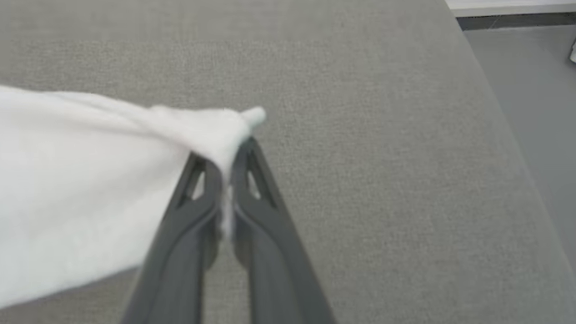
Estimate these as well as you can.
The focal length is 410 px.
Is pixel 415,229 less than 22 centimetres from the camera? No
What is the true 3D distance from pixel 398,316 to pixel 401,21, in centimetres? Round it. Approx. 27 centimetres
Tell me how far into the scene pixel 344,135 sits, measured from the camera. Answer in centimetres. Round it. Approx. 33 centimetres
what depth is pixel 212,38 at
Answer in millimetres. Approx. 349 millimetres
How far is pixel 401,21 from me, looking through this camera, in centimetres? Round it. Approx. 40 centimetres
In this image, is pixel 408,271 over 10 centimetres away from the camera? Yes
